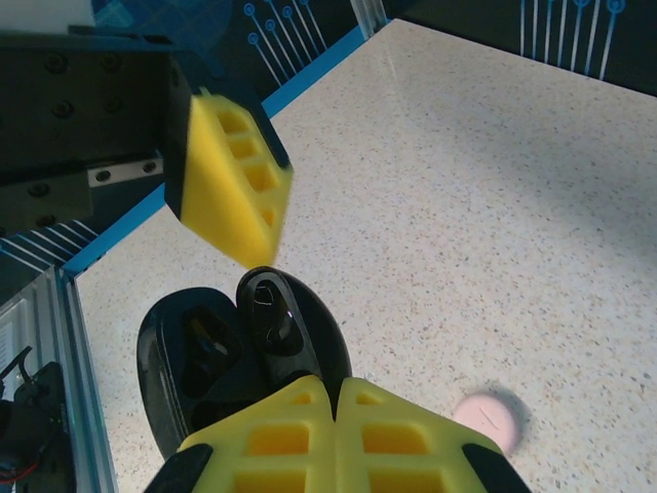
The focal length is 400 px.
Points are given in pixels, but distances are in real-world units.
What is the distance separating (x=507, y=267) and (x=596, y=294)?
0.249ft

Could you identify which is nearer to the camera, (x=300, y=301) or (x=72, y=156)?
(x=300, y=301)

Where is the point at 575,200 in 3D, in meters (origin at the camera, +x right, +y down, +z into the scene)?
(0.244, -0.049, 0.396)

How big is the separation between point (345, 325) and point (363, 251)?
0.090 meters

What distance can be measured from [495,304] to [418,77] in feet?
1.230

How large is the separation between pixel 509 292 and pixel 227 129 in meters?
0.319

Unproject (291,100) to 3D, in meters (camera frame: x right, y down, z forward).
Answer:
(-0.068, -0.264, 0.703)

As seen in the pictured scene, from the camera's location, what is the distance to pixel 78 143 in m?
0.144

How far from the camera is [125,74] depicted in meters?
0.138

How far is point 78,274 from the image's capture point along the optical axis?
68.9cm

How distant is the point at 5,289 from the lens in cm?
68.3

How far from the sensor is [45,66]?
119mm

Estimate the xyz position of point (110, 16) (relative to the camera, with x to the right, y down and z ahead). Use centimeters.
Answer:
(-30.5, -32.5, 55.3)

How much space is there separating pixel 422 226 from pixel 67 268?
632mm

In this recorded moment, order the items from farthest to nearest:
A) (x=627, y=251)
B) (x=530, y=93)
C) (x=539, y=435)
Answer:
1. (x=530, y=93)
2. (x=627, y=251)
3. (x=539, y=435)

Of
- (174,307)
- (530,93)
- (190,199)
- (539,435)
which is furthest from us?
(530,93)

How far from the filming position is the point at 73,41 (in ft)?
0.410

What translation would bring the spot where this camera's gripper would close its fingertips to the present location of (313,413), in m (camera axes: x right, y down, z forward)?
(-0.004, -0.005, -0.020)

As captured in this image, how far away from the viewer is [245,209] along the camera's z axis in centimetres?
13.1

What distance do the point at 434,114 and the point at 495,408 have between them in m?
0.378

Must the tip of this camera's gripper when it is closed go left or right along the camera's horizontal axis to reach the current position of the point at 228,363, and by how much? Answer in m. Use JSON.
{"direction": "left", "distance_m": 0.025}

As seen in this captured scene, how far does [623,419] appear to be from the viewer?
29.2 centimetres

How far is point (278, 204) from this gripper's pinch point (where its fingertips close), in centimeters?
6.8

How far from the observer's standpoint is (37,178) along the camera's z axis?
0.457ft

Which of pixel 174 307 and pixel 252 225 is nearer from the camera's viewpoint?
pixel 174 307

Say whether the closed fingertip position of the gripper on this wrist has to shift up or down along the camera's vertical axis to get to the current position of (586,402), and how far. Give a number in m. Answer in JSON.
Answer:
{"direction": "down", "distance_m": 0.082}

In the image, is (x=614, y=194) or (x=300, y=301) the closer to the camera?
(x=300, y=301)
